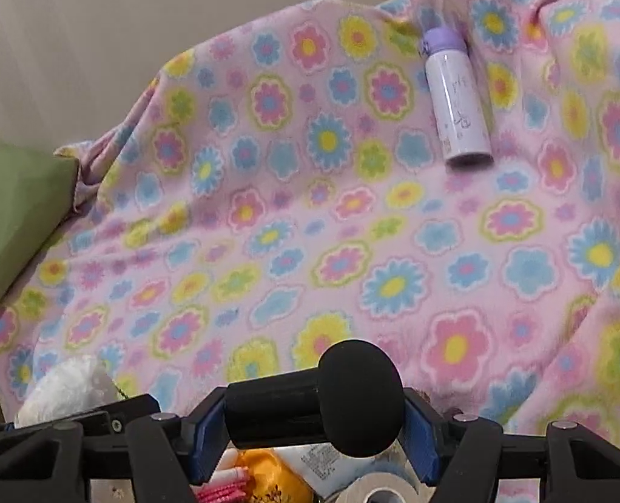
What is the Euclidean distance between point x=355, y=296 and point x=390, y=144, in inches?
10 in
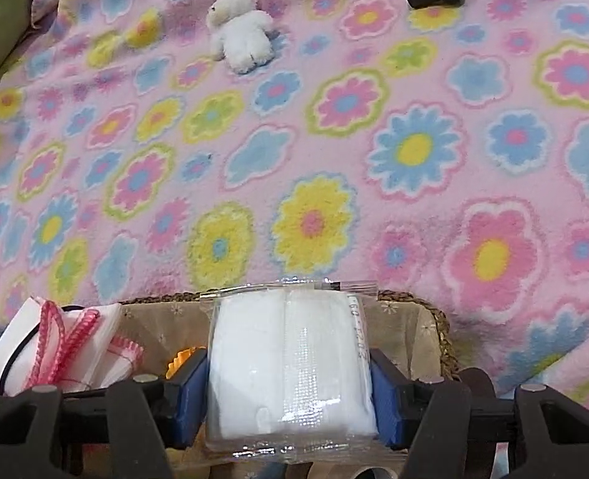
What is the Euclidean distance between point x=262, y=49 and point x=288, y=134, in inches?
5 in
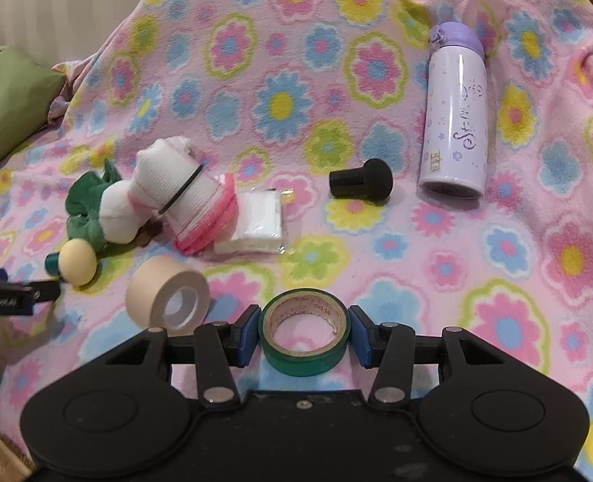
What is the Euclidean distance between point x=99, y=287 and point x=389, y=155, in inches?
11 in
